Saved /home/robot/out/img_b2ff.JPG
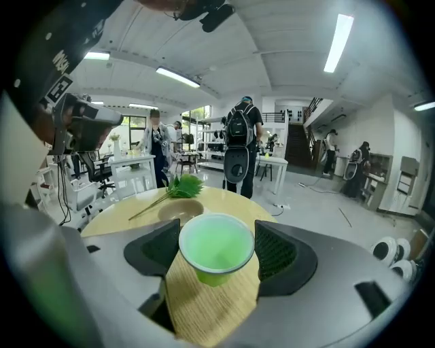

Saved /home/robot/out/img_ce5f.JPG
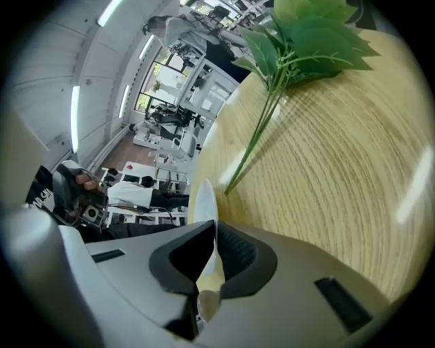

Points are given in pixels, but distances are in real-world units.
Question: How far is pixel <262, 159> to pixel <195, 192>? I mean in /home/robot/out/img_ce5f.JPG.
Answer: From pixel <262, 159> to pixel <195, 192> it is 0.6 feet.

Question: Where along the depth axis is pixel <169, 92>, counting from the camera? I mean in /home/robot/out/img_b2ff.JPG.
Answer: The camera is separated from pixel <169, 92> by 10.3 feet.

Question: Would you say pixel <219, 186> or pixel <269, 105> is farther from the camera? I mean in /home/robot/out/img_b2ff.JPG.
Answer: Comparing pixel <219, 186> with pixel <269, 105>, the object at greater depth is pixel <269, 105>.

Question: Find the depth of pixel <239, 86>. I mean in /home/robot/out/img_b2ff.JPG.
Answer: In camera coordinates, pixel <239, 86> has a depth of 8.6 feet.

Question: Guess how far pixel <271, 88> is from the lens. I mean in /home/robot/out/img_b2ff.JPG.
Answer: The camera sees pixel <271, 88> at a depth of 7.8 feet.

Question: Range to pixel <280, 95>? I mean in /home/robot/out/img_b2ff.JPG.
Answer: The depth of pixel <280, 95> is 7.7 feet.

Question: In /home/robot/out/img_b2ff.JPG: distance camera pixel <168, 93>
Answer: Pixel <168, 93> appears at a camera distance of 10.6 feet.

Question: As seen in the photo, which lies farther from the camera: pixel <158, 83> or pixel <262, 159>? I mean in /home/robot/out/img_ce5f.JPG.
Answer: Of pixel <158, 83> and pixel <262, 159>, the more remote from the camera is pixel <158, 83>.

